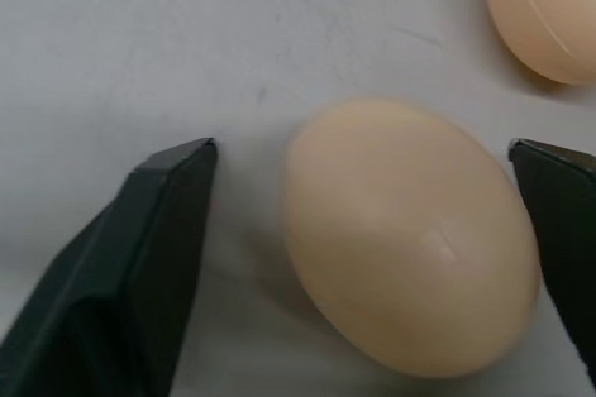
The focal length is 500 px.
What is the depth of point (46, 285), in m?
0.062
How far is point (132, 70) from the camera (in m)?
0.106
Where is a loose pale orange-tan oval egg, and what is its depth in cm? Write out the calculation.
Location: (410, 234)
Opposite edges: (301, 128), (515, 343)
Span in pixels = sqrt((515 - 301)^2 + (343 - 128)^2) = 303 px
Actual span: about 4.8 cm
Depth = focal length * actual span / span in pixels = 500 * 4.8 / 303 = 7.9 cm
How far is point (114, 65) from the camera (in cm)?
10.6
